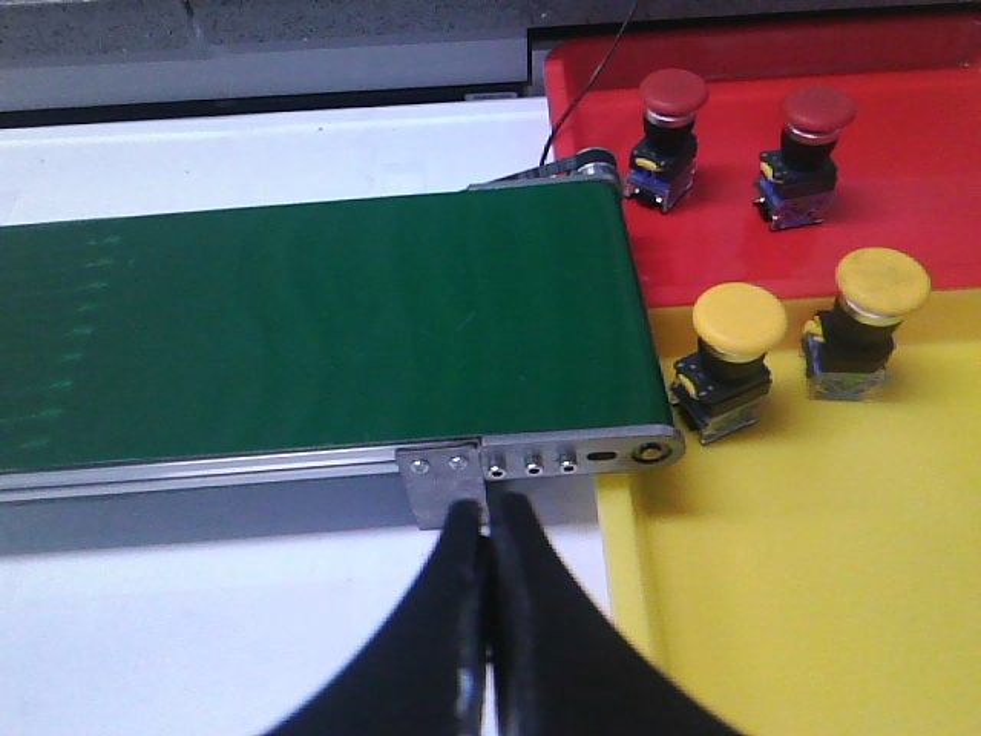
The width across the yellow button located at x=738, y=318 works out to 36 mm.
